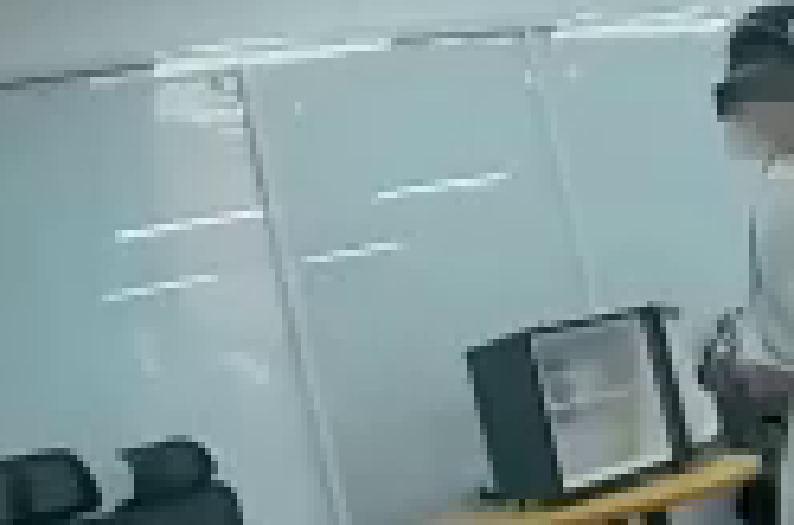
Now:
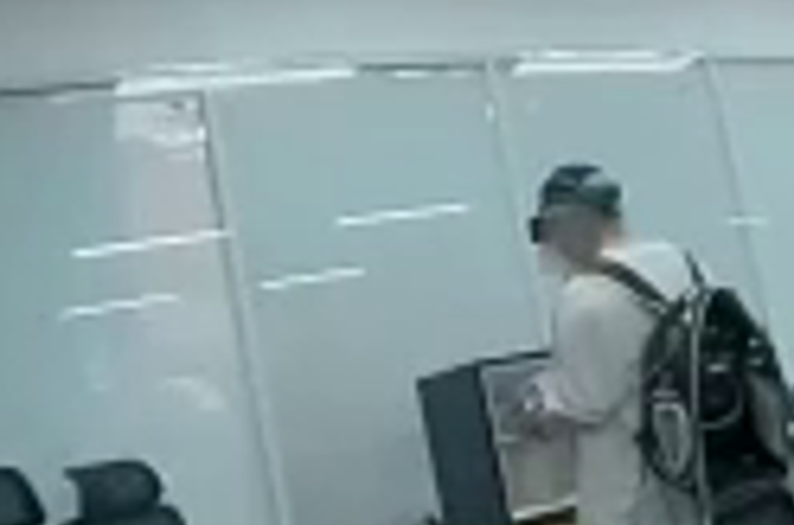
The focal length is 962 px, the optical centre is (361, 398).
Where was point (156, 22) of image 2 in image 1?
[192, 1]
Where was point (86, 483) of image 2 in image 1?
[139, 463]
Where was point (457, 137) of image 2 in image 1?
[497, 106]
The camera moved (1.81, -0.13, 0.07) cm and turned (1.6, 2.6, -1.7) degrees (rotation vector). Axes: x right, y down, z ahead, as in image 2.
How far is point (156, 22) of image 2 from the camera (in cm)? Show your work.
In image 1: (192, 1)
Lens distortion: too large to triangulate
Depth by eye: about 306.0 cm
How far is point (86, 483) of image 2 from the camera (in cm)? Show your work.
In image 1: (139, 463)
Lens distortion: small
Without the rotation = (139, 463) rotated by (-1.6, -2.6, 1.7) degrees = (90, 484)
Shift in x = 90 - 86 = 4 px, too small to triangulate
Depth by eye: about 260.5 cm
